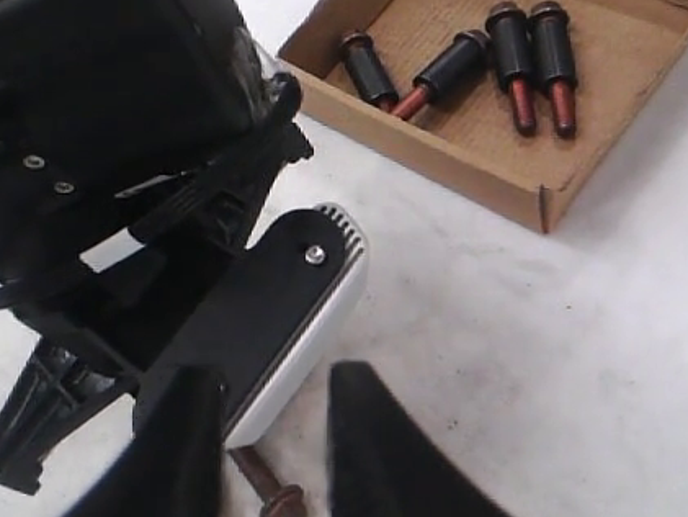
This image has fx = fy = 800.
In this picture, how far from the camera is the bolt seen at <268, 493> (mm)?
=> Somewhere near 327 mm.
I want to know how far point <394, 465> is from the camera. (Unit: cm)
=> It's about 8.9 cm away.
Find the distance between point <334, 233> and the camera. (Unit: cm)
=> It's about 21.9 cm away.
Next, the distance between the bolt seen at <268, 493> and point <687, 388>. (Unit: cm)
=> Looks like 16.7 cm.
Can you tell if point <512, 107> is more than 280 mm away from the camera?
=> Yes
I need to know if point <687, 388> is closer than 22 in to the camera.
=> Yes
